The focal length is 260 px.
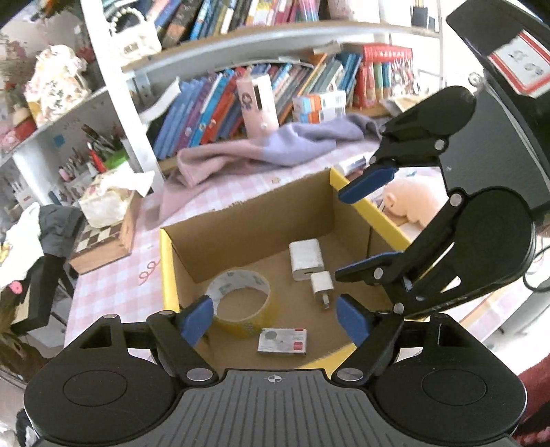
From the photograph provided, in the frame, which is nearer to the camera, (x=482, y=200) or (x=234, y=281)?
(x=482, y=200)

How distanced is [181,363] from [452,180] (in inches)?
5.71

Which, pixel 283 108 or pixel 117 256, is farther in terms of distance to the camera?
pixel 283 108

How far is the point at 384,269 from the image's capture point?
0.462ft

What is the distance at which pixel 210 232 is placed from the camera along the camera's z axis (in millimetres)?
319

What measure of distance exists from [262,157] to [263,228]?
24.3cm

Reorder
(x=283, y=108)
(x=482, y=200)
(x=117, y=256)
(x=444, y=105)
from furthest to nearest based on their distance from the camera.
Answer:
(x=283, y=108), (x=117, y=256), (x=444, y=105), (x=482, y=200)

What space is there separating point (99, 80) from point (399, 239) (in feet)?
2.29

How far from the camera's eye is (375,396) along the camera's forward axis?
0.165 ft

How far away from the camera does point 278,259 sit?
14.76 inches

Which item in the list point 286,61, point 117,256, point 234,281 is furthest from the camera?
point 286,61

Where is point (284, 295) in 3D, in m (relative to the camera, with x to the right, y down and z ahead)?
(0.011, 0.077, 0.332)

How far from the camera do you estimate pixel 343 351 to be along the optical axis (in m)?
0.16

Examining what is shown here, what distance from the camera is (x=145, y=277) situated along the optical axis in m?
0.40

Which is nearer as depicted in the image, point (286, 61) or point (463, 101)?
point (463, 101)

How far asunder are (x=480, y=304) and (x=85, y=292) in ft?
2.18

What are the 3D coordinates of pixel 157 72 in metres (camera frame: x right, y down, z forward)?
(-0.371, -0.515, 0.615)

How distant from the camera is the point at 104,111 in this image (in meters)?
0.62

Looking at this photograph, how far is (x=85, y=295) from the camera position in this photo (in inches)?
15.13

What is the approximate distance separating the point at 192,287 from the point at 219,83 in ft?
1.66

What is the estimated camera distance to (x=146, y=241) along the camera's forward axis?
46.5 centimetres

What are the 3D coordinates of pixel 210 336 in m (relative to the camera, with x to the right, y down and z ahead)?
(-0.083, 0.125, 0.300)

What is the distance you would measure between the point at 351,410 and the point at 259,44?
842 mm
